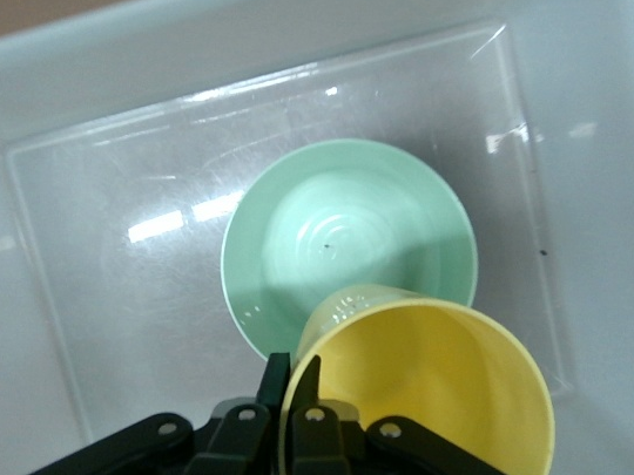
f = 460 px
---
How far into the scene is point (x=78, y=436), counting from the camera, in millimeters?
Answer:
281 millimetres
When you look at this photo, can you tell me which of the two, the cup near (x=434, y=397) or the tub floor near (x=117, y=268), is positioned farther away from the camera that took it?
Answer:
The tub floor
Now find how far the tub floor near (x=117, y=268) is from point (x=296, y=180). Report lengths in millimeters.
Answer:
119 millimetres
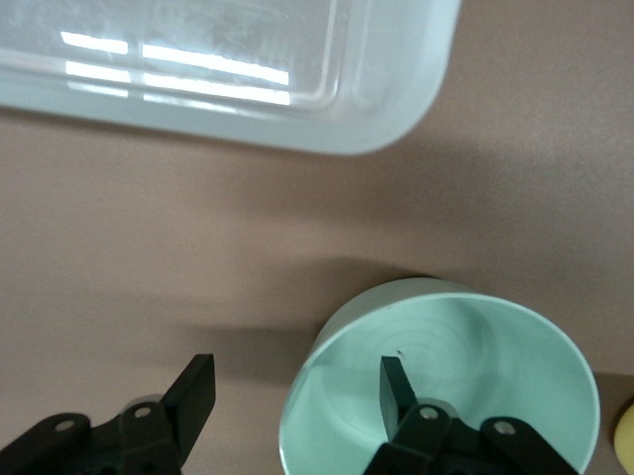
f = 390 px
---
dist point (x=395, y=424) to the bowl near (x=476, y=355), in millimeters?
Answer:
73 millimetres
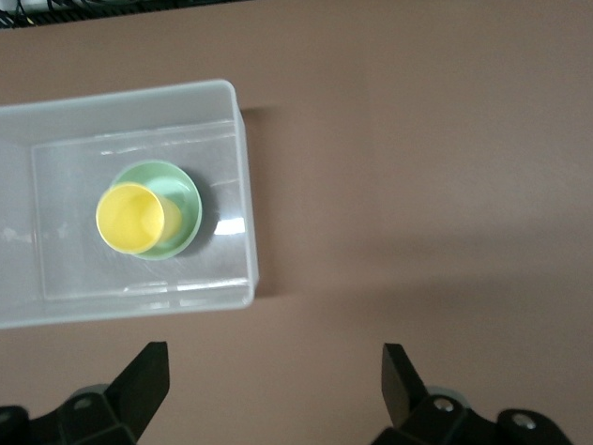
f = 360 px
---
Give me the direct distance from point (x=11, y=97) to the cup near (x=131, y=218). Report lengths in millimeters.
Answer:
259 millimetres
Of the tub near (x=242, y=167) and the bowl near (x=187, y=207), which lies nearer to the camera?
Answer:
The tub
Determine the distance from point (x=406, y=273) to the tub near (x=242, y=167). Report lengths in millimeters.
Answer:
245 millimetres
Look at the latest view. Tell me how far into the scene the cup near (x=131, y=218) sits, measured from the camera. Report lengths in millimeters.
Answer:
436 millimetres
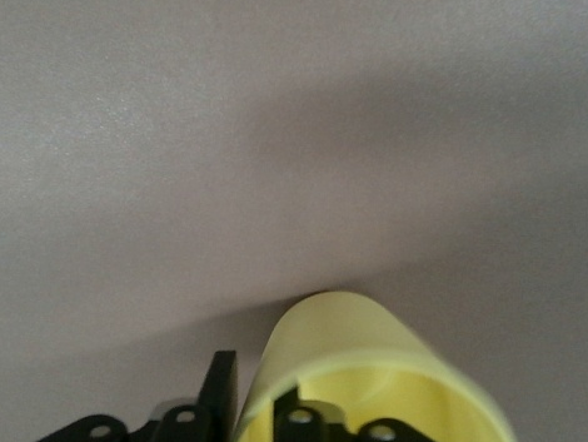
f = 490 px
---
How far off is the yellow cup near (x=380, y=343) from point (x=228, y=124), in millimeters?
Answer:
97 millimetres
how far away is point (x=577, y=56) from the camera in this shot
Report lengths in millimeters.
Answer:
178 millimetres
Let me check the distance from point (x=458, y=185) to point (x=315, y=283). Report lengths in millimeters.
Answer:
67 millimetres
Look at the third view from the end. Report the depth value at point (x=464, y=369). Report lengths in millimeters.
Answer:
178 millimetres
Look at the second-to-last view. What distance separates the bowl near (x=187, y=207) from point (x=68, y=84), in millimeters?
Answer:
238 millimetres
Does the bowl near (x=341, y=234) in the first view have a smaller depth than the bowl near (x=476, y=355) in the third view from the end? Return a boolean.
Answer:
False
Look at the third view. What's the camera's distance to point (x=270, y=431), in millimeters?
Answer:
465 millimetres
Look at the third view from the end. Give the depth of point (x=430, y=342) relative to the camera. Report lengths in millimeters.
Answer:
174 millimetres
